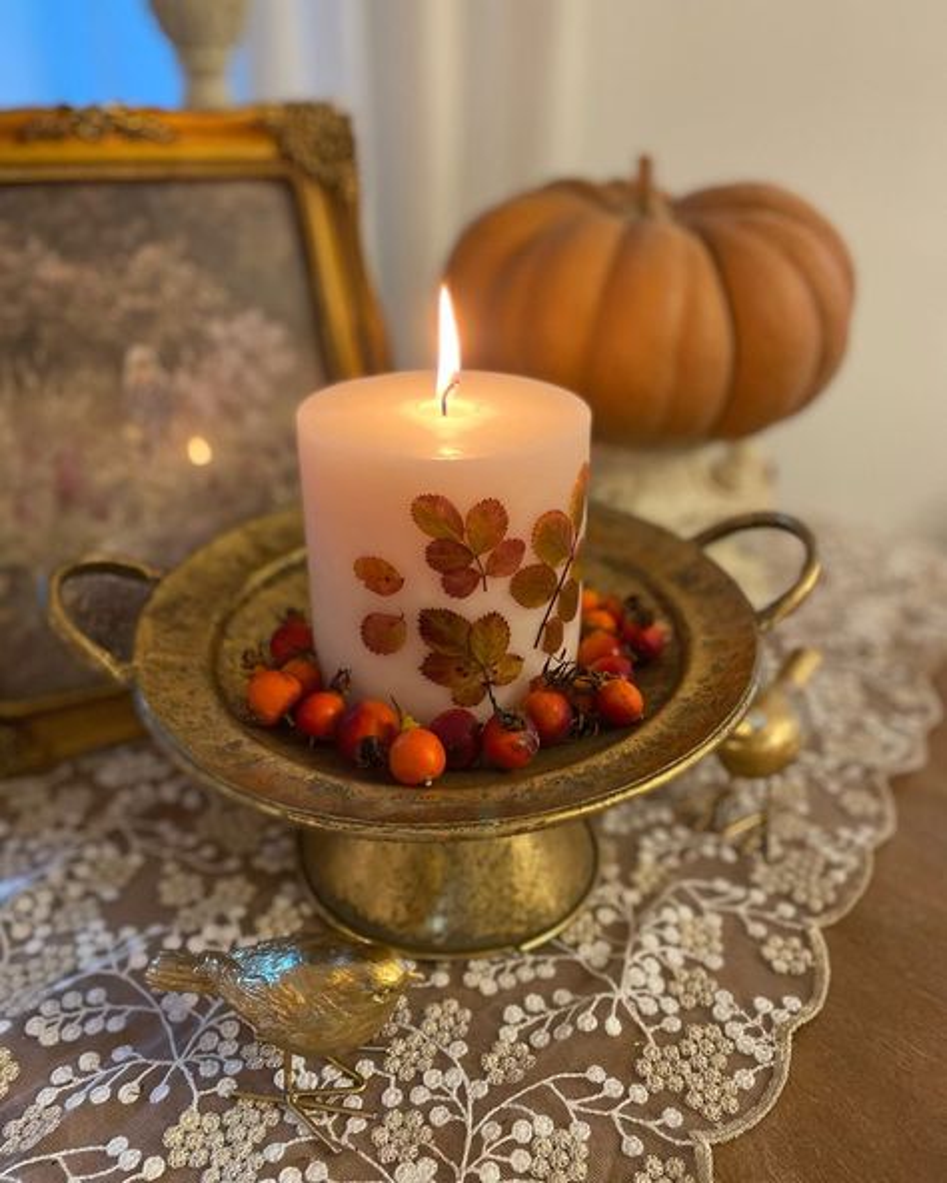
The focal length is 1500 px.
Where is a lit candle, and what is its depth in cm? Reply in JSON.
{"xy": [442, 532], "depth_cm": 46.0}
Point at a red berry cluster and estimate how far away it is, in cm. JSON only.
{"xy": [458, 726], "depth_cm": 46.9}
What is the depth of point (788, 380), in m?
0.658
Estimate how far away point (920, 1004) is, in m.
0.490
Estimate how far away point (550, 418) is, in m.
0.473
